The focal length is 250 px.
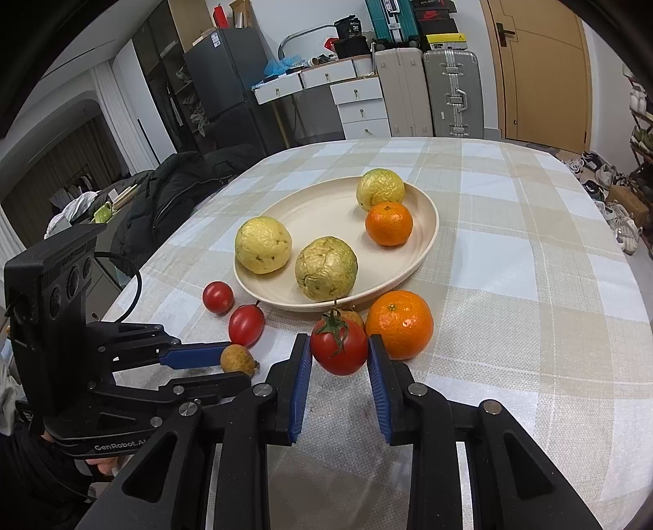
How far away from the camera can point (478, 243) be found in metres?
0.211

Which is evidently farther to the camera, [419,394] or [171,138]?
[171,138]

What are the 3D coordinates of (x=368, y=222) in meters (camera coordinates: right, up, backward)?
(0.028, 0.054, -0.221)

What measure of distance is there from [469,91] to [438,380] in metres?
1.744

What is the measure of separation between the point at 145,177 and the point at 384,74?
5.973 feet

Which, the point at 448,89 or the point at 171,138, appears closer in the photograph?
the point at 448,89

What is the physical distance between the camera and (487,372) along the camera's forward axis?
0.434 feet

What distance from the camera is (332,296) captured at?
0.176 m

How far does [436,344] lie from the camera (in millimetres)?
158

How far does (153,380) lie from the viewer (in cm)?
18.8

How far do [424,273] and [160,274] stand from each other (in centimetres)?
38.0

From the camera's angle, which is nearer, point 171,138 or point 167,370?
point 167,370

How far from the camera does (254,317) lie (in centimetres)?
18.7

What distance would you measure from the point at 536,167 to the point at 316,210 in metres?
0.379

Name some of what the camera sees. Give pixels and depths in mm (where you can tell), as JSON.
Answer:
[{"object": "plate", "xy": [425, 241]}, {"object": "orange", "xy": [399, 324], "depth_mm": 138}, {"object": "table", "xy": [531, 285], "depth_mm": 163}, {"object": "stemmed tomato", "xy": [339, 347], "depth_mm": 114}]

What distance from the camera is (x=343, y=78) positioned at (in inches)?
51.79

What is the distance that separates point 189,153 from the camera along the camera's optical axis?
72.0cm

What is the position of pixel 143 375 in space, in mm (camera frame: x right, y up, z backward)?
(-212, -101, -197)
